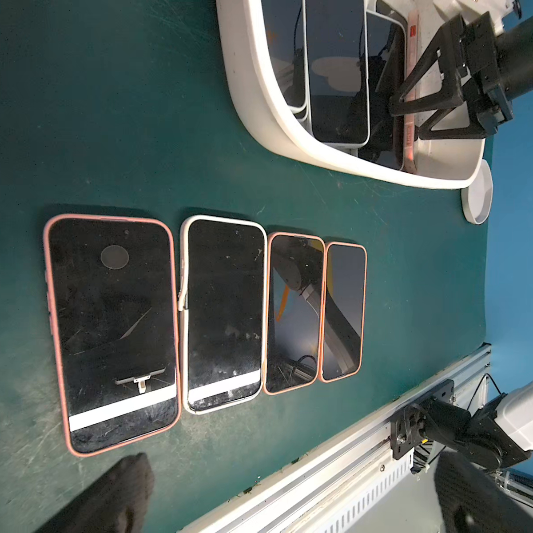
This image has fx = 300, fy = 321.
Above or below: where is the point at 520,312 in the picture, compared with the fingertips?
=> above
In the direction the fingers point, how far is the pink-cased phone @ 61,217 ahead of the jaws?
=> 11.7 cm
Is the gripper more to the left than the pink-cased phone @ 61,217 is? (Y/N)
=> N
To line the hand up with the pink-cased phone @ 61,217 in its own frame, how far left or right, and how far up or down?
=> left 14.2 cm, then up 4.0 cm
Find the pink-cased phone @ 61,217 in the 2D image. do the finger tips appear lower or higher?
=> lower
